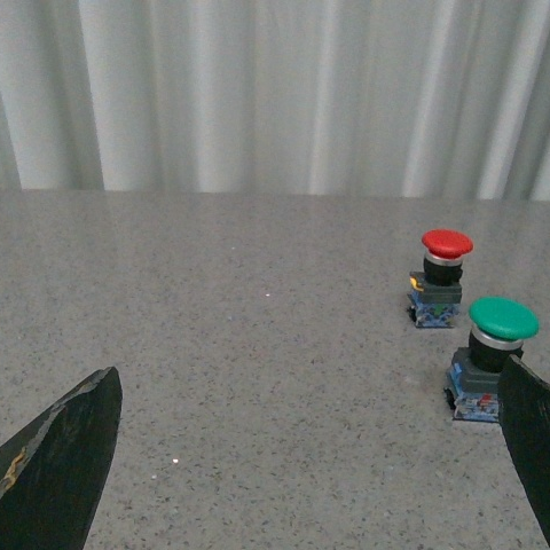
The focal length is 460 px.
Which way is the green button near column 503, row 317 from the gripper, left or right? Reply in plain English.
Right, no doubt.
Hey, is the red-capped button near column 445, row 243 within 50 cm of your fingertips right now?
yes
If we only count the gripper's forward direction, how far is the green button near column 503, row 317 from the fingertips? I need it in cm. No need to be exact. Reply in plain English.
Looks like 14 cm.
